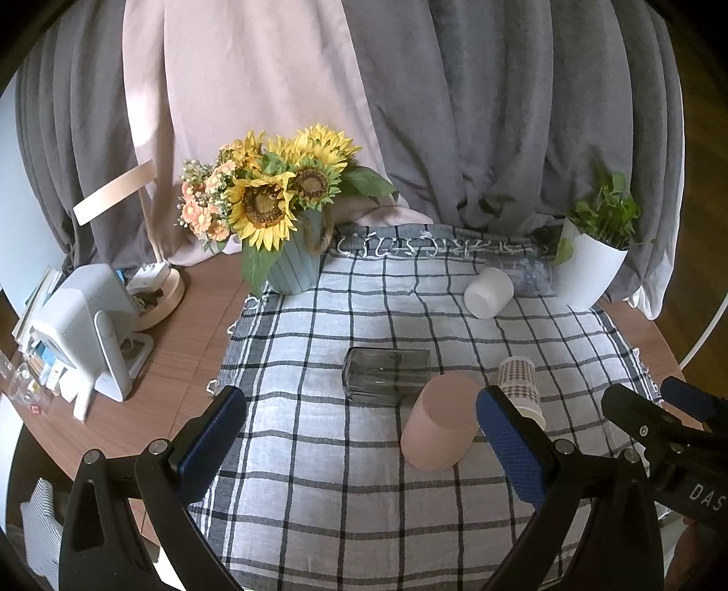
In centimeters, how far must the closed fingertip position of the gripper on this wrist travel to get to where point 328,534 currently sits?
21.0

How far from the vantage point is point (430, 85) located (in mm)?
328

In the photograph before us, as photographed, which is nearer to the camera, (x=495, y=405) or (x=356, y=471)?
(x=495, y=405)

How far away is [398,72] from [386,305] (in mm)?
400

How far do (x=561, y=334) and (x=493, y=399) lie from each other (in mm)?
410

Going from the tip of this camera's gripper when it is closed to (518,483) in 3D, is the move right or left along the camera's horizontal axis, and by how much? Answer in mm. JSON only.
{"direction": "right", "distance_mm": 50}

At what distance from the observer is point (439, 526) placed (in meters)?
0.211

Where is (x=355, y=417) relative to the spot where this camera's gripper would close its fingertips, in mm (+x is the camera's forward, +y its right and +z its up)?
(182, -6, -93)

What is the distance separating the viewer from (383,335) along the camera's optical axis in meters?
0.406

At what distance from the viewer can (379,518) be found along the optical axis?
0.734ft

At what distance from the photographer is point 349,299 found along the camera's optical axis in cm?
46.7

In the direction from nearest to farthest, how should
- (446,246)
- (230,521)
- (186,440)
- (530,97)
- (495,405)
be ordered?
(186,440), (495,405), (230,521), (530,97), (446,246)

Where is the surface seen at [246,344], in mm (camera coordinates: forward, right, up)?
(398, -173, -54)

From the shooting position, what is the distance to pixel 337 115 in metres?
0.393

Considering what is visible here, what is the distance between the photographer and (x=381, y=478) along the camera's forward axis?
0.256m

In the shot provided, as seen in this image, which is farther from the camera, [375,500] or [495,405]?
[375,500]

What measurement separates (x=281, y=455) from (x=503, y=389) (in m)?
0.259

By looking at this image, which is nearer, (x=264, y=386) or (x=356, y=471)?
(x=356, y=471)

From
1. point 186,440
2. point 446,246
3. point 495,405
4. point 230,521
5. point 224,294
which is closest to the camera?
point 186,440

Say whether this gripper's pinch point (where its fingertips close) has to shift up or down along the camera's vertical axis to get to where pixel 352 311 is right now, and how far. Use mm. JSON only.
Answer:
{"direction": "up", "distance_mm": 30}

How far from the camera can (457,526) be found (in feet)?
0.680

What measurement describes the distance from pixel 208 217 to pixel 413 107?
1.199 ft

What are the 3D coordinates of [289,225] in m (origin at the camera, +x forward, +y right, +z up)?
(0.300, -0.081, 0.095)

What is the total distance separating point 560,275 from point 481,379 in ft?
0.936

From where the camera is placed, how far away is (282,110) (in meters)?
0.400

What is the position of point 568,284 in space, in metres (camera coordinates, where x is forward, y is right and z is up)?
(0.413, 0.387, 0.045)

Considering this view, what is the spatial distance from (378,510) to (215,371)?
29.3cm
